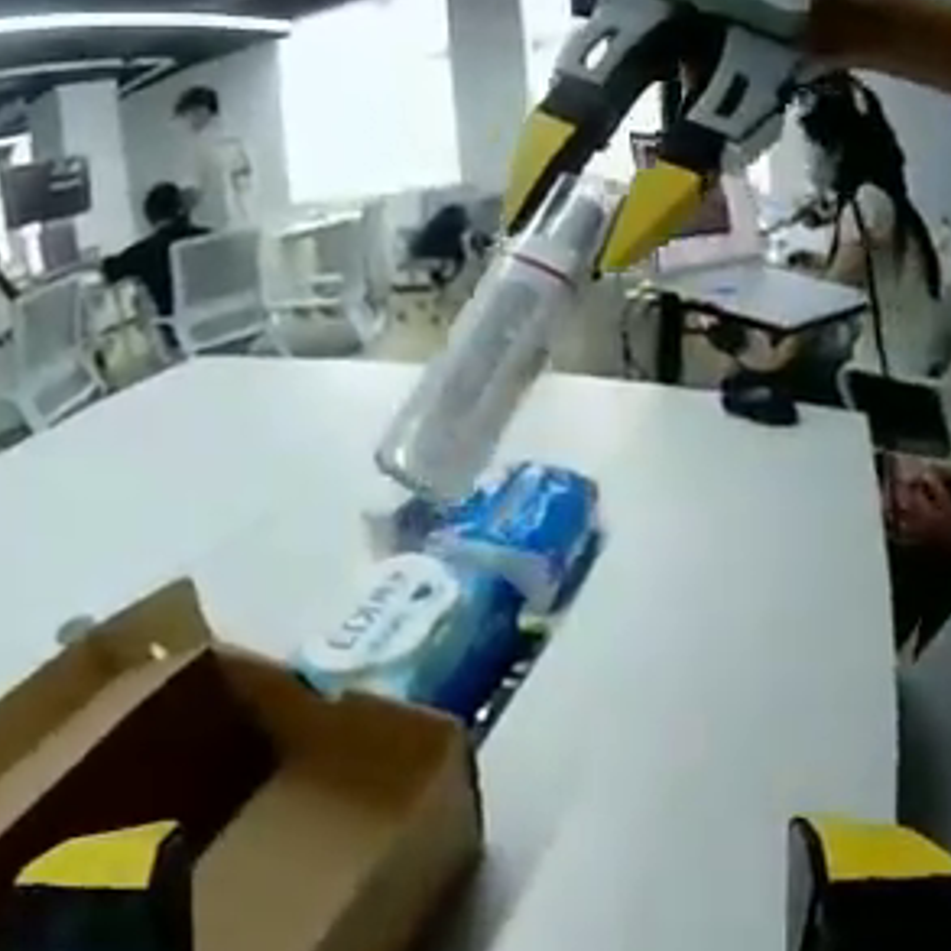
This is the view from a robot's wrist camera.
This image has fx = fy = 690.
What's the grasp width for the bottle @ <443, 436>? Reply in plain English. It measures about 2.9 centimetres.
